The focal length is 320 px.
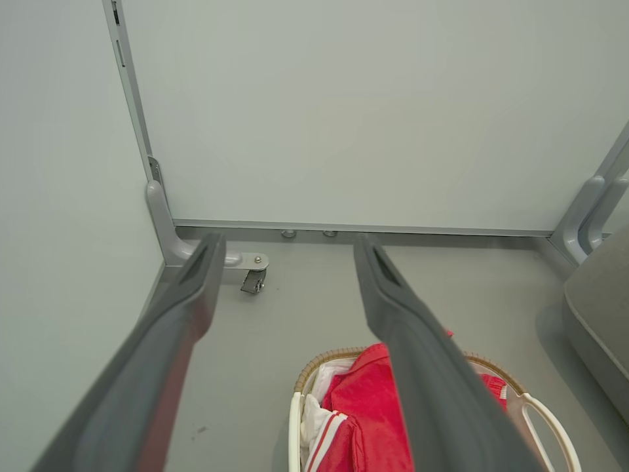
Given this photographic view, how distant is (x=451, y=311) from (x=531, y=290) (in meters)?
0.223

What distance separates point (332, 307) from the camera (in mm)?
676

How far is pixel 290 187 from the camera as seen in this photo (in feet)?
2.229

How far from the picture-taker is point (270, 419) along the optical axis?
49.9cm

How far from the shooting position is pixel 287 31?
49.0cm

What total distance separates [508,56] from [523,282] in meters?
0.501

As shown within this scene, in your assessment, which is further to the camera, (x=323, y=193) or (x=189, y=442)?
(x=323, y=193)

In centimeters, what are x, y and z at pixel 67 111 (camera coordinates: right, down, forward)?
(-25.9, -13.1, 30.2)

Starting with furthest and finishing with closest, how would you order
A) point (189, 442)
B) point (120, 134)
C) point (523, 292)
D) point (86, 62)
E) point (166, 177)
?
point (523, 292) > point (166, 177) > point (189, 442) > point (120, 134) > point (86, 62)

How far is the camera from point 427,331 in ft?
0.251

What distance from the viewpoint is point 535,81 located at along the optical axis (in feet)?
1.928

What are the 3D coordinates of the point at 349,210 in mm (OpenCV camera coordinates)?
(79, -58, 734)

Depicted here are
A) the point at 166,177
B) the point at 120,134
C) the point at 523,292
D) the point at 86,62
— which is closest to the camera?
the point at 86,62

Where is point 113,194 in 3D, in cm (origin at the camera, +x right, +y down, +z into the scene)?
(-27.2, -5.6, 40.5)

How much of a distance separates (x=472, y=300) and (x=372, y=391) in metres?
0.428

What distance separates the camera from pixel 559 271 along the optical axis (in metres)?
0.836

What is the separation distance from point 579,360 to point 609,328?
160 mm

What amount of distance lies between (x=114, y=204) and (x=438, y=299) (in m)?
0.650

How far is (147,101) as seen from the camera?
1.746ft

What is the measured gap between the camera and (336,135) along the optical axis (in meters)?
0.615

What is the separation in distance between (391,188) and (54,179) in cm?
59.7

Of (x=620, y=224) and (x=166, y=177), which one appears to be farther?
(x=620, y=224)

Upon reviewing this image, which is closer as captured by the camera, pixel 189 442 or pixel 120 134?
pixel 120 134
